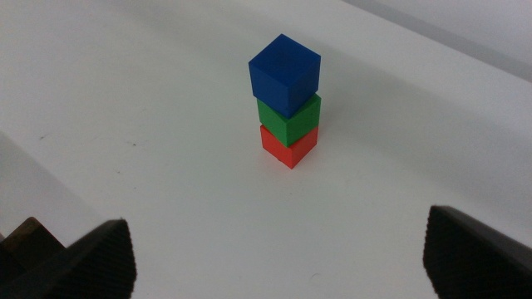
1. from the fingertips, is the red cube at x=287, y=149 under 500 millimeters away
Yes.
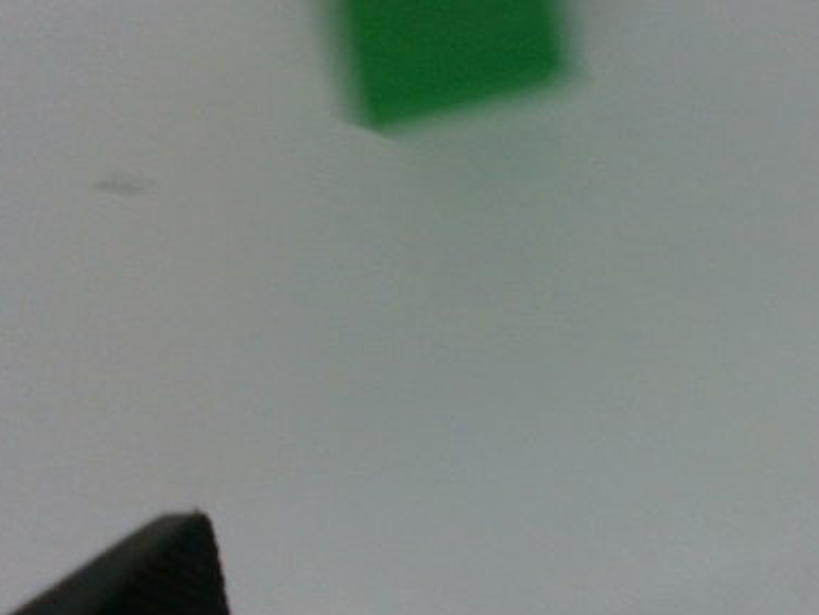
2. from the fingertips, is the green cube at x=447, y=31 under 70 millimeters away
No.
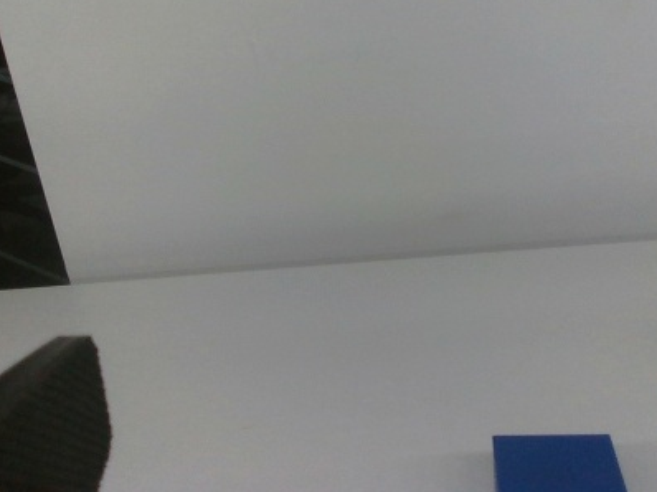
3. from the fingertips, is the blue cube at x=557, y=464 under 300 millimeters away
Yes.
